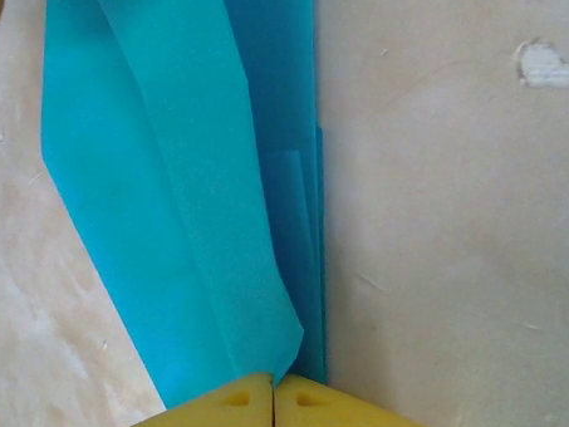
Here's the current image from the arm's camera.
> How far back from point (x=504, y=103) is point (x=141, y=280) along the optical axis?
The depth gap between point (x=504, y=103) and the farther point (x=141, y=280) is 5 cm.
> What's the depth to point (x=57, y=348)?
The range from the camera to point (x=57, y=348) is 15 cm.
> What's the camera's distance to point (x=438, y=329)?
The depth of point (x=438, y=329) is 8 cm.
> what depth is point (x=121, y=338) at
Point (x=121, y=338) is at a depth of 13 cm.
